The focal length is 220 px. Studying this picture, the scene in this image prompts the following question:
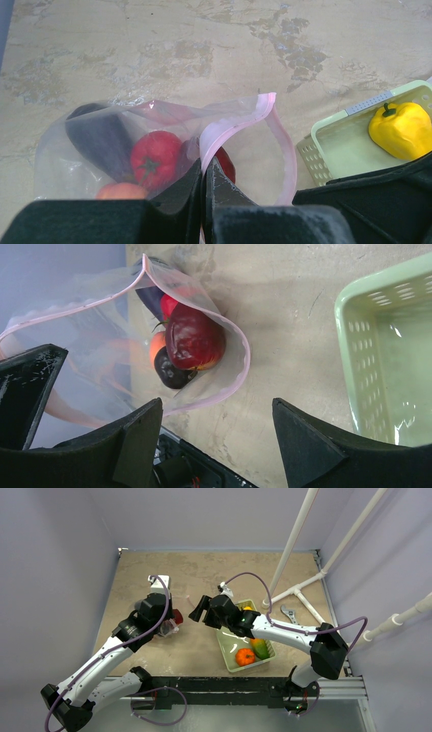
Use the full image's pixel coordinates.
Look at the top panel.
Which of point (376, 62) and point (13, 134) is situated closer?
point (13, 134)

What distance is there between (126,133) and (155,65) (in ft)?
0.489

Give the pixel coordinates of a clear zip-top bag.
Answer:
[60,153]

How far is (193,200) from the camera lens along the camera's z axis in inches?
3.00

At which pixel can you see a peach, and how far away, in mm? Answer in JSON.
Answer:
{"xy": [119, 191], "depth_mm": 279}

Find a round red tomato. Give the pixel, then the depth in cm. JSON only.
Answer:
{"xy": [153, 157], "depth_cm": 28.3}

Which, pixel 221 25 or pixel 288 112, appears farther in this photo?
pixel 221 25

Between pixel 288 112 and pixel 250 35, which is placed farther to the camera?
pixel 250 35

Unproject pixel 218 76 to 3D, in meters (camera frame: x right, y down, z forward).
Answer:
(-0.001, -0.088, 0.412)

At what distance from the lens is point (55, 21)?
17.09 inches

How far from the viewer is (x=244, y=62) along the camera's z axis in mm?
422

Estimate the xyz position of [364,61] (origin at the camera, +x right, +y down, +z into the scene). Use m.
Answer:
(0.289, -0.124, 0.432)

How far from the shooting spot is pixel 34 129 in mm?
374

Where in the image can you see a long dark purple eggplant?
[97,136]

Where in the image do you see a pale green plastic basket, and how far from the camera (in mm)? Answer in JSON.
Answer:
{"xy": [336, 153], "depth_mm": 377}

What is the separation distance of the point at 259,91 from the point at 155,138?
0.211m

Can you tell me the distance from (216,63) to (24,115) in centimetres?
35.4

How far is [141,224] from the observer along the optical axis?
0.031 meters

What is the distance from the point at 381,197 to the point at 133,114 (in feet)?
1.146

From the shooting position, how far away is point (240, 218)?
3.1 cm

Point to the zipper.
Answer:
(242, 125)

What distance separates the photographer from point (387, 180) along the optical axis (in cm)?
13.0

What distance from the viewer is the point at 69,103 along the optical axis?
38.9 centimetres
